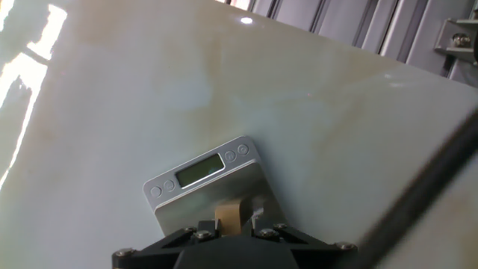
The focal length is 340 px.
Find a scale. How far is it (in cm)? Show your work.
Position in the image: (221, 176)
Endpoints: (158, 220), (266, 177)
Span in the image = sqrt((266 - 158)^2 + (220 - 177)^2) = 116 px
Physical span: about 9.9 cm
Depth = focal length * physical span / span in the image = 340 * 9.9 / 116 = 29.0 cm
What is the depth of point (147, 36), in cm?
30.5
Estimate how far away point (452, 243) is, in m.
0.293
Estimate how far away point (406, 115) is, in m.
0.295
